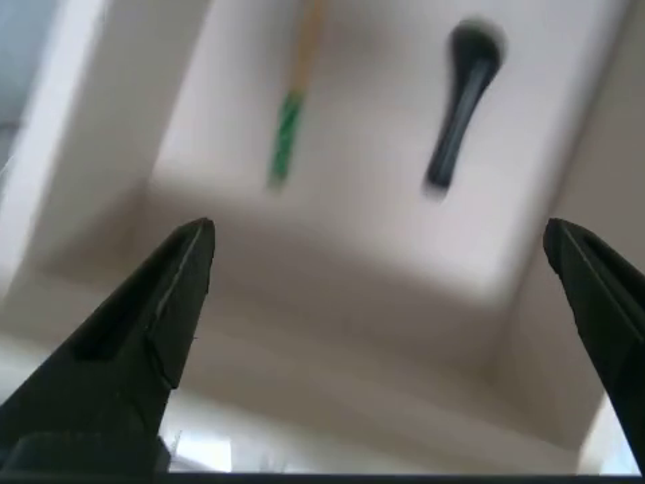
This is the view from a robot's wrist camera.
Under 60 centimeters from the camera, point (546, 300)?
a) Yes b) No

a

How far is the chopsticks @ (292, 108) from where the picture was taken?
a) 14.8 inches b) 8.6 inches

a

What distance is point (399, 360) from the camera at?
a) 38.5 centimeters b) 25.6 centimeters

a

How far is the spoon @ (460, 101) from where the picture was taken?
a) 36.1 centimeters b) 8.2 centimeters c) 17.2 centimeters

a

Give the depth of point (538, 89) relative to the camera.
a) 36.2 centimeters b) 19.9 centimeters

a

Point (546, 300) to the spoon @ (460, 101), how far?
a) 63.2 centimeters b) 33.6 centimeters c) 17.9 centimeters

c

